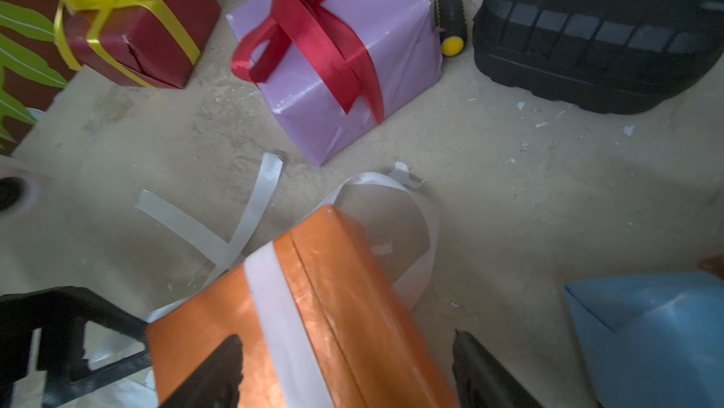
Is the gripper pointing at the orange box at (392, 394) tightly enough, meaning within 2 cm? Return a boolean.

false

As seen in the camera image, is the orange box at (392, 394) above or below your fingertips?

below

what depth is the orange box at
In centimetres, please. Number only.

12

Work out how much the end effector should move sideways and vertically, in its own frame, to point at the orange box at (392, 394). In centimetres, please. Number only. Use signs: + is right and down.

[2, 4]

